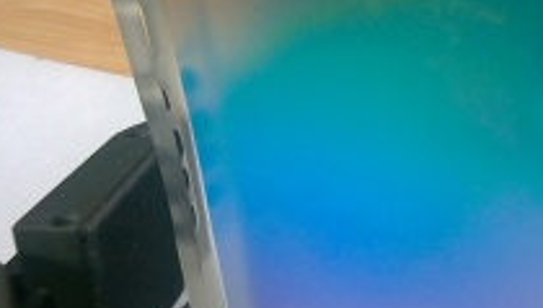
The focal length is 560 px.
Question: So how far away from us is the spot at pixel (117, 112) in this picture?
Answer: I'd say 40.7 centimeters.

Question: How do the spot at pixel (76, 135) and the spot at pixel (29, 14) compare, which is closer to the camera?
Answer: That would be the spot at pixel (76, 135).

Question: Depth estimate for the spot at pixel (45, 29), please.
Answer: 54.1 centimeters from the camera.

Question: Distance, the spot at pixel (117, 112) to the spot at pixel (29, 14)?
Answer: roughly 22.2 centimeters

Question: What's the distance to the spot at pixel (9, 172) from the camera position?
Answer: Roughly 40.1 centimeters.

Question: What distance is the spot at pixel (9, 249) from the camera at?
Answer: 35.7 centimeters or so.

